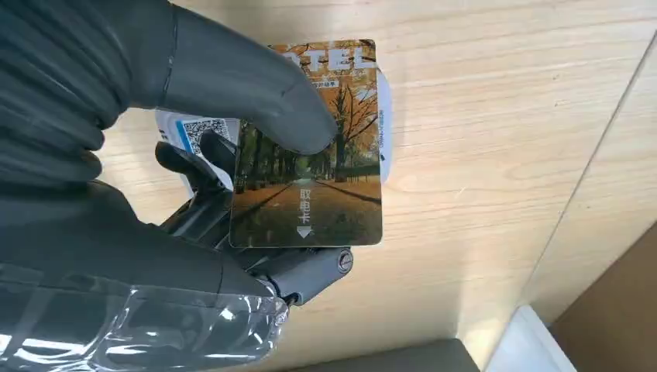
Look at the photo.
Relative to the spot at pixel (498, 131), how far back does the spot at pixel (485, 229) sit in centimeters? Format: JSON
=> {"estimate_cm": 7.5}
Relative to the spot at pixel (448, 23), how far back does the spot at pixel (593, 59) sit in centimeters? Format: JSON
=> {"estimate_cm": 2.8}
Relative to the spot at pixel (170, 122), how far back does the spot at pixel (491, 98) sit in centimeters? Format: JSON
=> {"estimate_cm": 4.7}
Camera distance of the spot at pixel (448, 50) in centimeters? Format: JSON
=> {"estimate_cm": 19.3}
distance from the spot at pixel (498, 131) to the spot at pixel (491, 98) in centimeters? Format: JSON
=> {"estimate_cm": 3.0}
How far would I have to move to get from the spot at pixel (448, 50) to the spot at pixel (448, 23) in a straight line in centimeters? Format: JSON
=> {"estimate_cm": 1.5}
